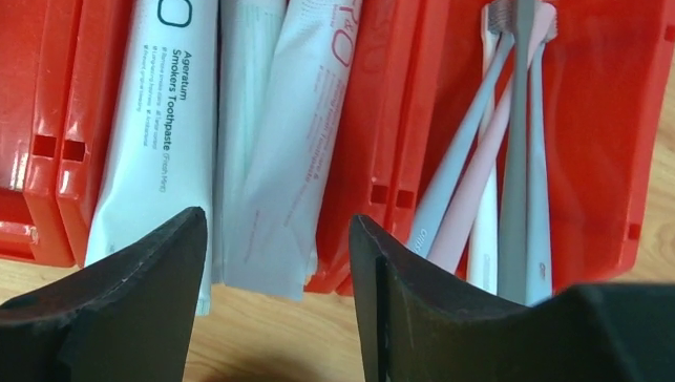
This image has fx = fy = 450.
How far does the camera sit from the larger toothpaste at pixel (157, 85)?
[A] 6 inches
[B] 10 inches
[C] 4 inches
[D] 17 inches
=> A
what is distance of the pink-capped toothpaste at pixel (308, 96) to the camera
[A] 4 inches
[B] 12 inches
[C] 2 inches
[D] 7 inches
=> D
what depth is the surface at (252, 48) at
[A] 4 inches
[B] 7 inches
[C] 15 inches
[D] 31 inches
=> B
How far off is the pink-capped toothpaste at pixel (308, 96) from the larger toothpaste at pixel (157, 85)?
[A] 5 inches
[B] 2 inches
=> B
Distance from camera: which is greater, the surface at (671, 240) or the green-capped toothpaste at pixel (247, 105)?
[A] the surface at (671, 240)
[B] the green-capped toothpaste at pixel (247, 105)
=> A
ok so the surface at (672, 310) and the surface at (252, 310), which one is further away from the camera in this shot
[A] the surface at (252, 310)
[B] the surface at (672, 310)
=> A
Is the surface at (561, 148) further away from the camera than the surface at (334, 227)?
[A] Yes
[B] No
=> A
